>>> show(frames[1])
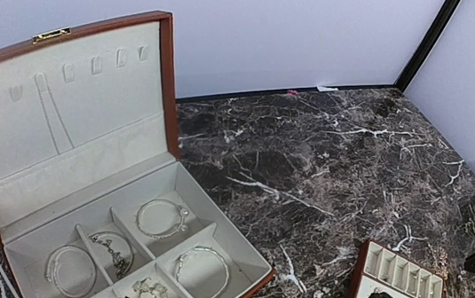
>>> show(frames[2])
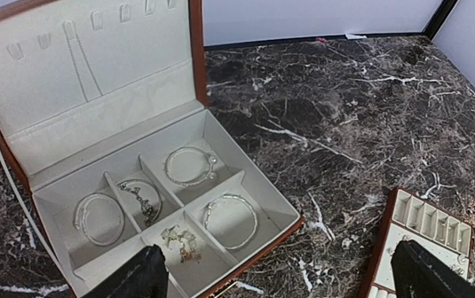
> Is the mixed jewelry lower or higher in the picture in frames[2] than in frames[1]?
higher
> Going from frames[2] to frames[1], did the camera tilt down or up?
up
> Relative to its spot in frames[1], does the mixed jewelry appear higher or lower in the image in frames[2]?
higher
